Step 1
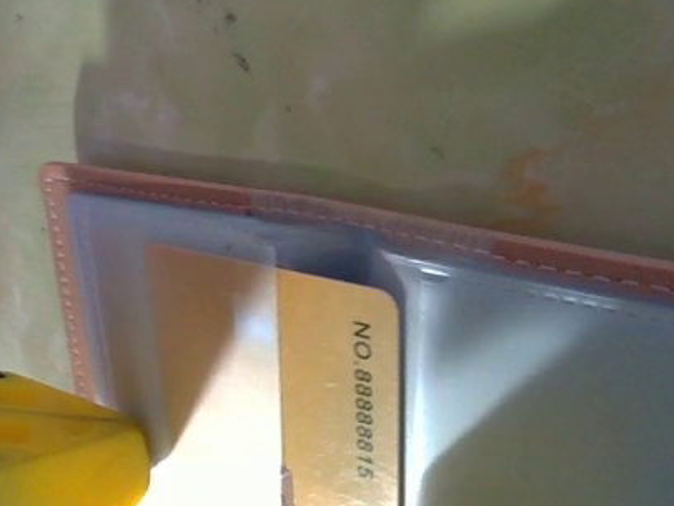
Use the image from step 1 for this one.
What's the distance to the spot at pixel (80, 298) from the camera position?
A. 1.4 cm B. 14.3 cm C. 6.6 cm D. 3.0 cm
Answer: B
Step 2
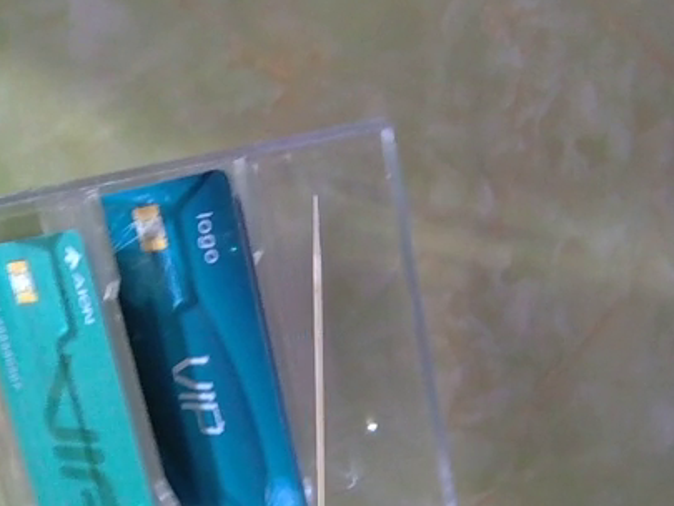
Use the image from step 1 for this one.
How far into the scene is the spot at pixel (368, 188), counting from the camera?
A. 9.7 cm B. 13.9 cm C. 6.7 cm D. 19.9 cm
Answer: A
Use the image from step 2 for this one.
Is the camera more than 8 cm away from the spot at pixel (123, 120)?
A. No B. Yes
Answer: B
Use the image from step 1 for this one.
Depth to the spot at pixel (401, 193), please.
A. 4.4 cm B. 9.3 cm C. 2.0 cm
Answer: B
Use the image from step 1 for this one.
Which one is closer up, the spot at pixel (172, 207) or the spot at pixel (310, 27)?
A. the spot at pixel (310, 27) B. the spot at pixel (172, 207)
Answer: A
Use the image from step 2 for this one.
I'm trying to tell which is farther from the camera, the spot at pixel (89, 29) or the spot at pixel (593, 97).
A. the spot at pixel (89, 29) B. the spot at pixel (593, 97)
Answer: B
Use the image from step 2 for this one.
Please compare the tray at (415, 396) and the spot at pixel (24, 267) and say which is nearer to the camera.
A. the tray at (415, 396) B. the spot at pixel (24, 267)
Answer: B
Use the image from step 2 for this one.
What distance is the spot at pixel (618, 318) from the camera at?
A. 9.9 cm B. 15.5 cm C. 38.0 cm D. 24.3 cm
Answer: D
